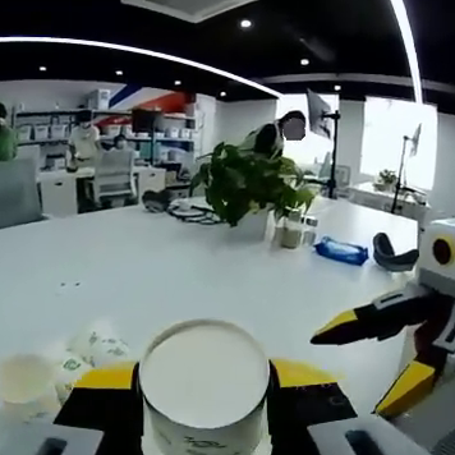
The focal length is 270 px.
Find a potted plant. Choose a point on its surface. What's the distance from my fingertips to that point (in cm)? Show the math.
Where the fingertips would meet: at (195, 340), depth ≈ 12.4 cm
Potted plant: at (247, 184), depth ≈ 76.6 cm
Ahead = object depth − fingertip depth = 76.6 − 12.4 = 64.2 cm
Right of the fingertips ≈ 13.7 cm
Down from the fingertips ≈ -19.8 cm
Total distance = √(ahead² + right² + down²) = √(64.2² + 13.7² + (-19.8)²) = 68.6 cm
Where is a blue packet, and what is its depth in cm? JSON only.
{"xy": [343, 252], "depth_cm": 73.7}
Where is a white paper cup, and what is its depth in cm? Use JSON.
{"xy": [99, 345], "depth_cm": 29.5}
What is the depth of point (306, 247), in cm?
84.1
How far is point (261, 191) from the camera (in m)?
0.791
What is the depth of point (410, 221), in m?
1.365
